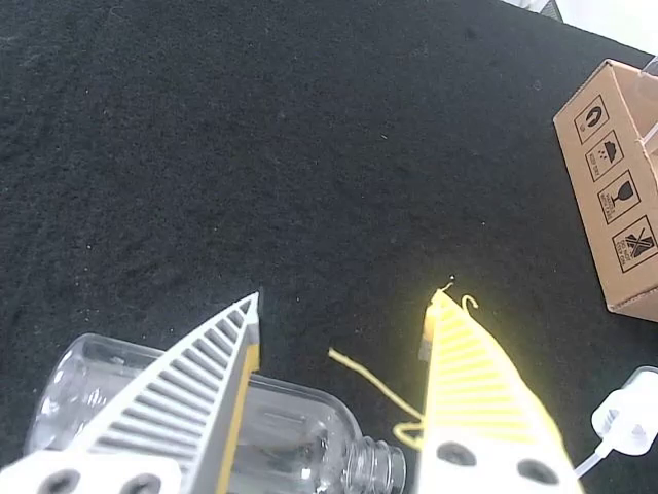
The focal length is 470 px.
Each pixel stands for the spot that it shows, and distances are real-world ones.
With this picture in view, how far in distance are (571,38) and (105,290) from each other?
0.424 metres

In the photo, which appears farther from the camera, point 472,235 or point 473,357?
point 472,235

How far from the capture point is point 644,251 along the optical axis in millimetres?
232

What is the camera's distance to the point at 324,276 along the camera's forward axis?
0.215m

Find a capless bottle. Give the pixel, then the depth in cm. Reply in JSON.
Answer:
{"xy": [299, 453], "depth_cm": 16.7}

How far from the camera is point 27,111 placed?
0.225 m

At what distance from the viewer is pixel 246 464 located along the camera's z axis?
0.162m

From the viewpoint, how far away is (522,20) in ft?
1.324

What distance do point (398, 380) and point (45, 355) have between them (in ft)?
0.444

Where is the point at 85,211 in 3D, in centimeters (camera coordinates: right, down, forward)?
(-10.1, -1.3, 20.4)

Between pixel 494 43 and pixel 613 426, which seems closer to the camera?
pixel 613 426

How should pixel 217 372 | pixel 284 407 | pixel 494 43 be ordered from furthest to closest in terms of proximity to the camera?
pixel 494 43 → pixel 284 407 → pixel 217 372

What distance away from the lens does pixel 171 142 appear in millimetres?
237

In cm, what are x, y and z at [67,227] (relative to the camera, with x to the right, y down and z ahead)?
(-10.5, -0.6, 19.7)

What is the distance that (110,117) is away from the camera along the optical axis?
0.236 meters

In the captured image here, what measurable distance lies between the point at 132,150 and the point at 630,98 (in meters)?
0.304

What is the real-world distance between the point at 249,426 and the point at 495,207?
0.599ft

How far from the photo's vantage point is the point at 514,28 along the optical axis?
392mm

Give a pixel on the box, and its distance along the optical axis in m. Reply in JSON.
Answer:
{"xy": [617, 196], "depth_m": 0.256}
